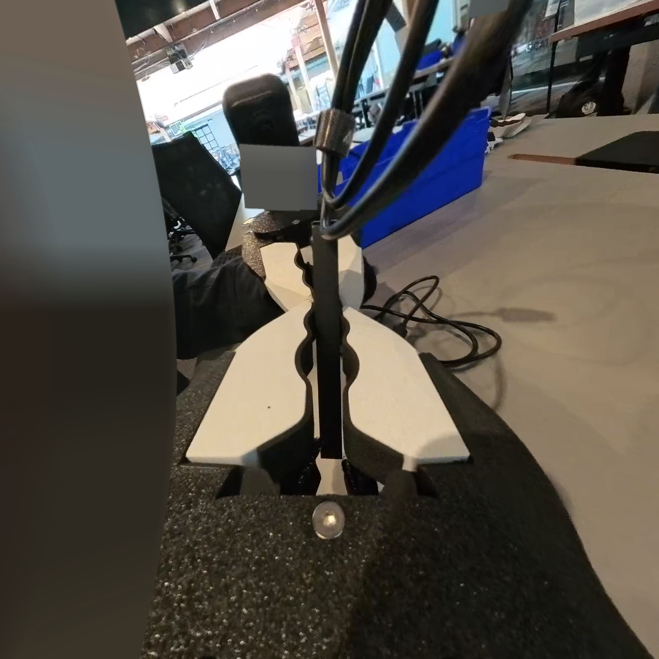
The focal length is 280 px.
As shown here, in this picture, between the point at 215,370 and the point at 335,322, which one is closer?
the point at 215,370

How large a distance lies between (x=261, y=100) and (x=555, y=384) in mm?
263

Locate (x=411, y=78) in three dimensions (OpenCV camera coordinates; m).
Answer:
(0.021, -0.063, 0.070)

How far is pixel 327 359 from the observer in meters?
0.12

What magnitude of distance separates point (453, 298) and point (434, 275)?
5.0 centimetres

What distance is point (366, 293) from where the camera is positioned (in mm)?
255

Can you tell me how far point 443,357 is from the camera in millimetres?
226

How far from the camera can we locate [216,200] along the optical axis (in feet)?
3.95

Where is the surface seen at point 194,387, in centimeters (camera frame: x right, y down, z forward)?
(-3.9, 1.7, 8.0)

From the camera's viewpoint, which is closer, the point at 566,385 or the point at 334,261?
the point at 334,261

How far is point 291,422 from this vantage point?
0.07 m

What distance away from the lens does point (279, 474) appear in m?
0.07

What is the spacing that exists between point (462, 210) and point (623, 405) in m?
0.33

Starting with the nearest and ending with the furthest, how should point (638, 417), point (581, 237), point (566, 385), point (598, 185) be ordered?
point (638, 417) < point (566, 385) < point (581, 237) < point (598, 185)

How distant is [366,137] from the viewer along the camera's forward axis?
137.3 centimetres

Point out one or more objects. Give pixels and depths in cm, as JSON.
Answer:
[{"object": "dark strap", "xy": [333, 134], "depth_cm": 9.5}, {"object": "grey tabletop", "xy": [534, 271], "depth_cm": 26.3}]

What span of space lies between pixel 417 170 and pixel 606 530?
176 millimetres

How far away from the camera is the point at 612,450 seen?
0.476ft
